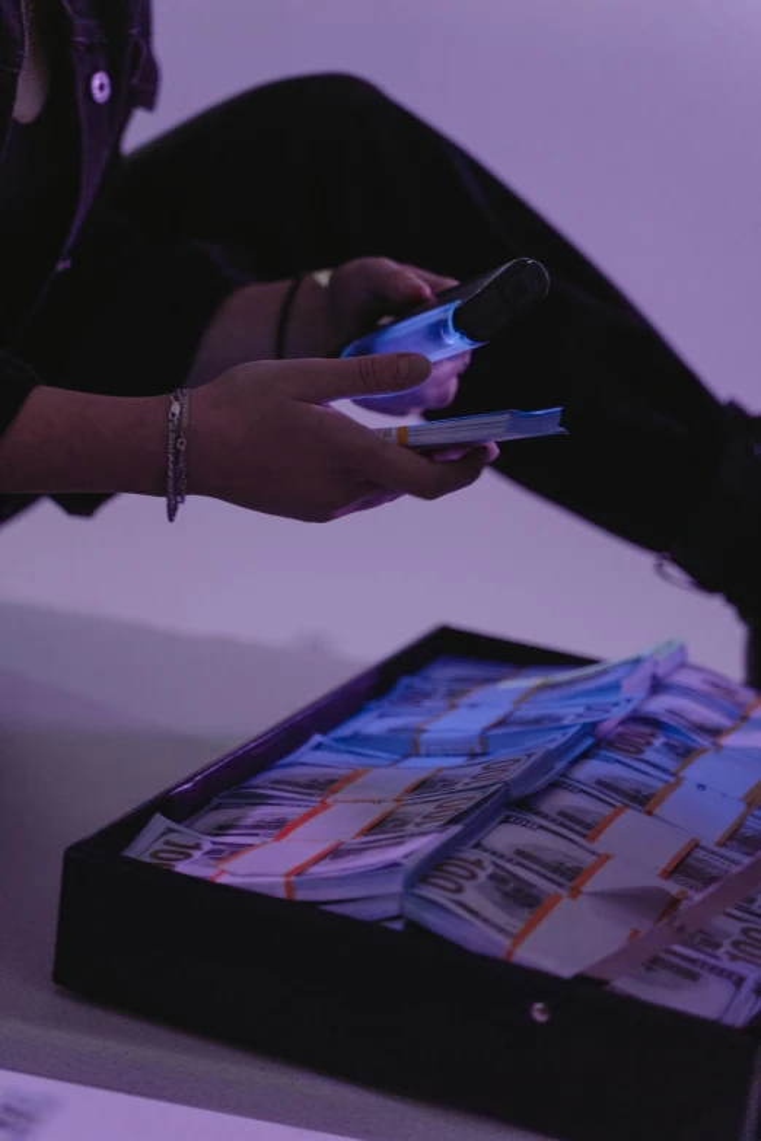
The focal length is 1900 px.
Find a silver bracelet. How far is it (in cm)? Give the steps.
Position in the image: (177, 452)
Endpoints: (172, 522), (180, 388)
Apparent size = √((180 − 172)² + (522 − 388)²) = 134 px
Real size ≈ 6.5 cm
Distance = focal length × real size ÷ apparent size = 1900 × 6.5 ÷ 134 = 92.2 cm
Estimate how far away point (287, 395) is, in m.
0.900
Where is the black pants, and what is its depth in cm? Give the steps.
Position in the image: (462, 229)
Endpoints: (209, 111), (734, 601)
Apparent size = √((734 − 209)² + (601 − 111)²) = 718 px
Real size ≈ 45.4 cm
Distance = focal length × real size ÷ apparent size = 1900 × 45.4 ÷ 718 = 120.1 cm
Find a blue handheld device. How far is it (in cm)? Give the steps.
Position in the image: (461, 315)
Endpoints: (341, 356), (548, 277)
Apparent size = √((548 − 341)² + (356 − 277)²) = 222 px
Real size ≈ 10.4 cm
Distance = focal length × real size ÷ apparent size = 1900 × 10.4 ÷ 222 = 89.0 cm
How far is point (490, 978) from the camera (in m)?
0.765
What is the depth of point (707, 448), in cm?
116.2
